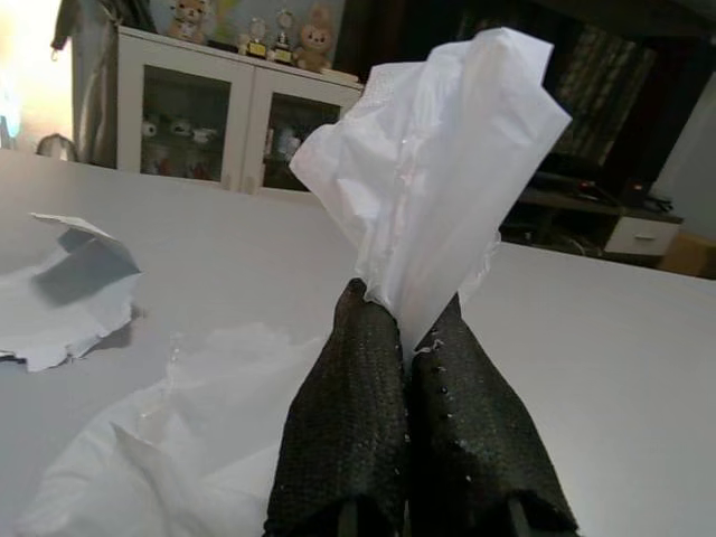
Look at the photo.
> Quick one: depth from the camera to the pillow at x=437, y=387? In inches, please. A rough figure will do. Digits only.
not in this picture
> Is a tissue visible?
yes
